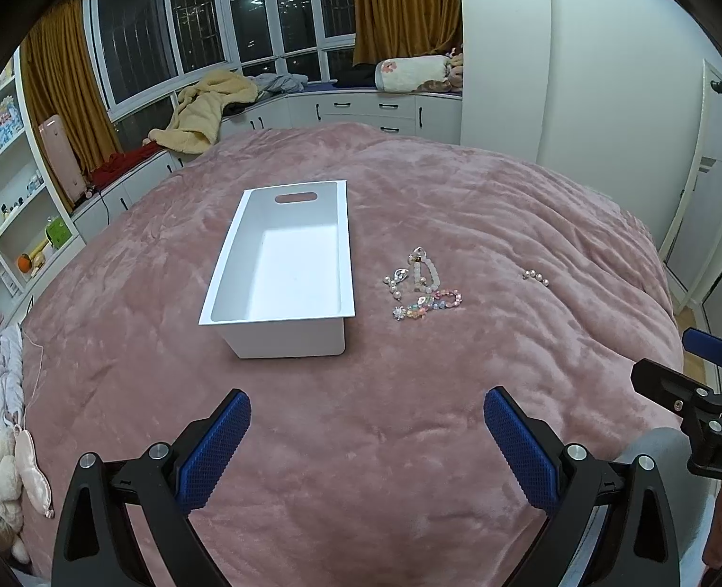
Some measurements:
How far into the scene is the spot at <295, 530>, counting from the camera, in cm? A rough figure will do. 23
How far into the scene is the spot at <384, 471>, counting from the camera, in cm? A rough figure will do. 27
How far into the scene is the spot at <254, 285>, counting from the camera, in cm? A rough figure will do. 47
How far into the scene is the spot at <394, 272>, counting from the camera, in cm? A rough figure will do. 47
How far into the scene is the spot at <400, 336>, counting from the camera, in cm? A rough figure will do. 39
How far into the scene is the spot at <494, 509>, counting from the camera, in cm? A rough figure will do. 22
